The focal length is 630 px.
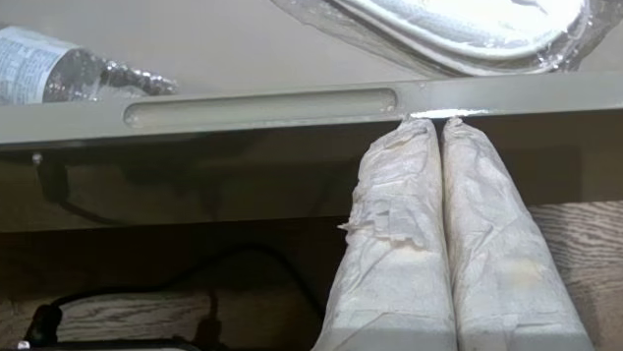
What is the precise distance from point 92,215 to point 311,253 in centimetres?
45.4

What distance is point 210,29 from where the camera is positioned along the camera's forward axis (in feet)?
1.760

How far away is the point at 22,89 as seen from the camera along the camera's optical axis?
0.473 meters

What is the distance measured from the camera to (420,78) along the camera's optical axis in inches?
19.42

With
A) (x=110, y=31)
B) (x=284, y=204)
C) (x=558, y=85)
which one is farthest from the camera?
(x=110, y=31)

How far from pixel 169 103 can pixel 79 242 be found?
27.06 inches

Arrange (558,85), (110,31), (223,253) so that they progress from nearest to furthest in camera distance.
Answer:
(558,85)
(110,31)
(223,253)

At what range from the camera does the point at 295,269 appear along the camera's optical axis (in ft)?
2.821

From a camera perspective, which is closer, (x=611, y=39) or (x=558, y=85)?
(x=558, y=85)

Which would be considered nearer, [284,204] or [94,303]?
[284,204]

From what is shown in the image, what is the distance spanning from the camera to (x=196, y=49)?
0.534 m

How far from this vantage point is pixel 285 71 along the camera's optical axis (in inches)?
20.35

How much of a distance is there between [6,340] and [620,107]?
883 millimetres

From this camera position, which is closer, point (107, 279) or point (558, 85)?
point (558, 85)

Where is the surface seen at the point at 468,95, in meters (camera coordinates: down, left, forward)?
(-0.035, -0.070, 0.274)

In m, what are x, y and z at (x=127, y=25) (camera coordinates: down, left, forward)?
(-0.125, 0.151, 0.549)

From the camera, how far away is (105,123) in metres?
0.297

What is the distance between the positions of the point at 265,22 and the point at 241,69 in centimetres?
4.5

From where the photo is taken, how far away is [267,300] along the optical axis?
858 mm

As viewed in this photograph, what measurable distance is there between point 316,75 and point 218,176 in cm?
18.5

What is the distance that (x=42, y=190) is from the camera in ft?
1.239

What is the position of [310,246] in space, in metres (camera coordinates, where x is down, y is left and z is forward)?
(0.097, -0.001, 0.865)

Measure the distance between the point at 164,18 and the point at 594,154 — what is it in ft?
1.213
